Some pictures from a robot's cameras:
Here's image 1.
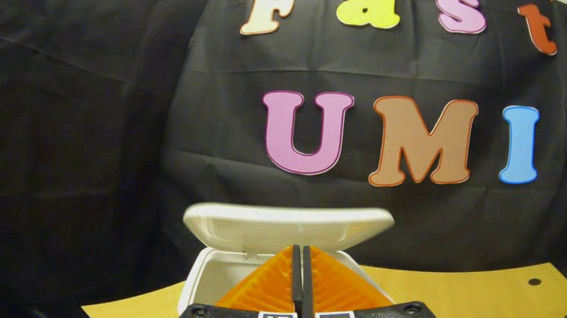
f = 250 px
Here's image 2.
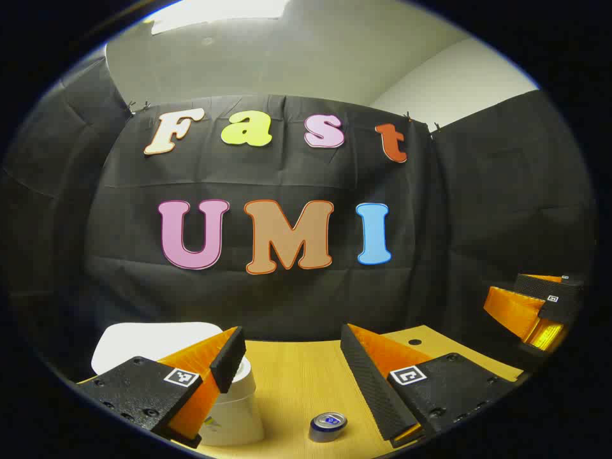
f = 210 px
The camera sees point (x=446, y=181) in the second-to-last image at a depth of 0.582 m.
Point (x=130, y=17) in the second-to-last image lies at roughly 0.511 m from the camera.
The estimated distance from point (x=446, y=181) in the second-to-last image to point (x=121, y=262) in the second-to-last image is 1.101 m.
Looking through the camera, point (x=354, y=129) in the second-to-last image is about 0.675 m away.
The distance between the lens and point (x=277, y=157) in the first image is 0.785 m.
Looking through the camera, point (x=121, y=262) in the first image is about 0.652 m away.
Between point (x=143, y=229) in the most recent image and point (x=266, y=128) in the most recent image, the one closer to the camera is point (x=143, y=229) in the most recent image.
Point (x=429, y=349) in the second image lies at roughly 0.478 m from the camera.
